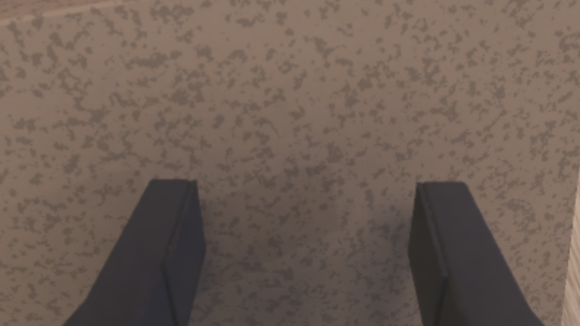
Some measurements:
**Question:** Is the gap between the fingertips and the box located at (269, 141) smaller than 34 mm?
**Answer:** Yes.

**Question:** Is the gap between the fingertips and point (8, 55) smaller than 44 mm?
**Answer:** No.

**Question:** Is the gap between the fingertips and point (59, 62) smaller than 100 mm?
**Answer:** Yes.

